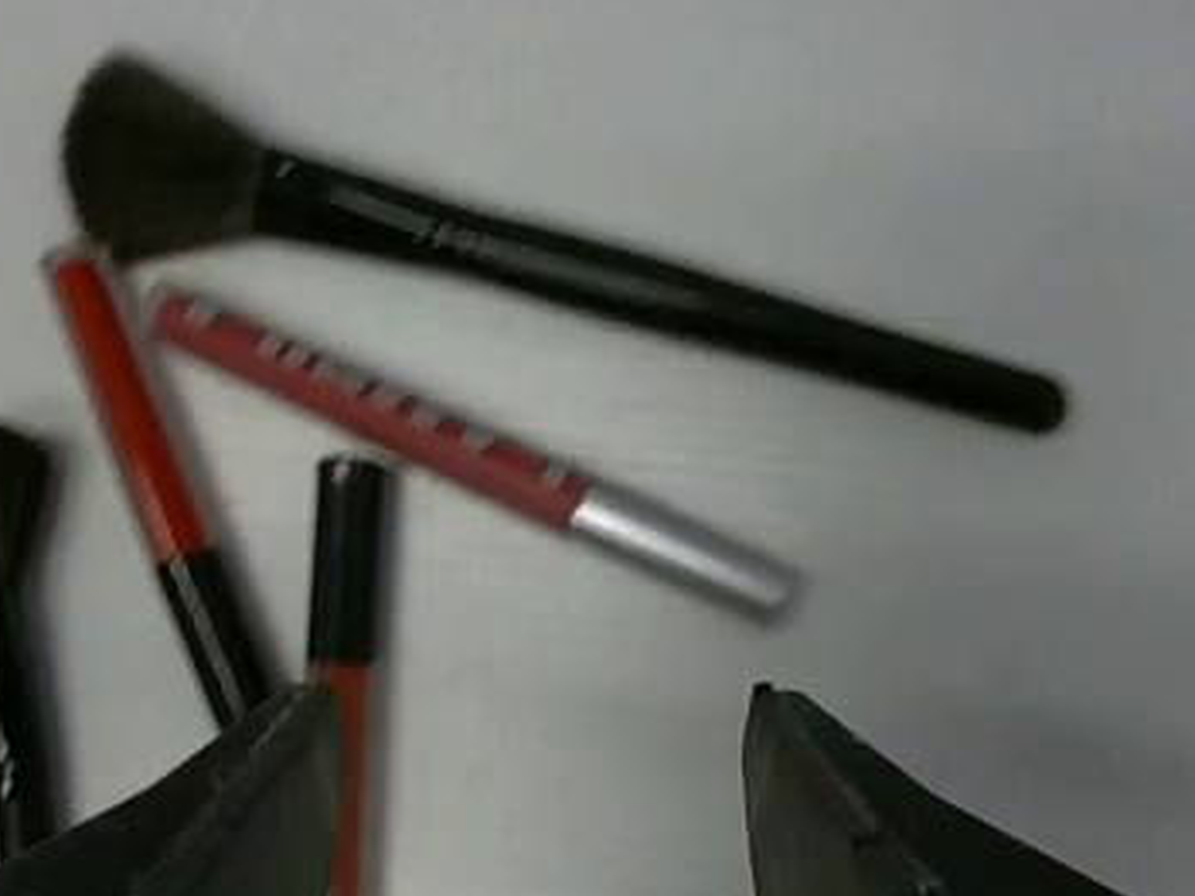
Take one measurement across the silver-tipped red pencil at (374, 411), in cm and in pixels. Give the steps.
Physical span ~ 13.3 cm
Edge pixels: (143, 305), (790, 602)
Span in pixels = sqrt((790 - 143)**2 + (602 - 305)**2) = 712 px
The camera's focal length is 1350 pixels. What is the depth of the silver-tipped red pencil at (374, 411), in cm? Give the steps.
Depth = focal length * physical span / span in pixels = 1350 * 13.3 / 712 = 25.2 cm
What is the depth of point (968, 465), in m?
0.238
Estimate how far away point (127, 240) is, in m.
0.259
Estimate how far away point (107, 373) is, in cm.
25.6
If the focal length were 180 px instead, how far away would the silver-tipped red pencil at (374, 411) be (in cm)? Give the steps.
Depth = focal length * physical span / span in pixels = 180 * 13.3 / 712 = 3.4 cm
